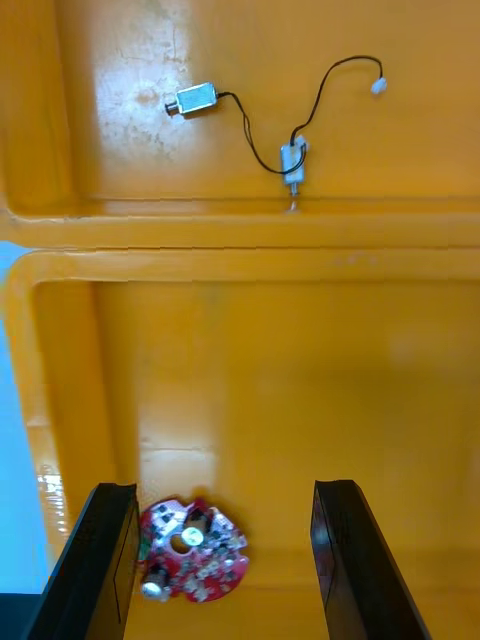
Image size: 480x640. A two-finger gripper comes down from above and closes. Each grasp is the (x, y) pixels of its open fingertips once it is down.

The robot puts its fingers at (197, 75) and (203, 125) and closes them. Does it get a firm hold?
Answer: Yes

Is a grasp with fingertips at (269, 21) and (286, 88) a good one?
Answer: No

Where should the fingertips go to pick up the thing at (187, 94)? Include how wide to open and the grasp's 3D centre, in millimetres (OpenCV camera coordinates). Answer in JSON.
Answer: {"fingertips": [[181, 71], [200, 134]], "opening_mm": 34, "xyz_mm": [-22, -115, 217]}

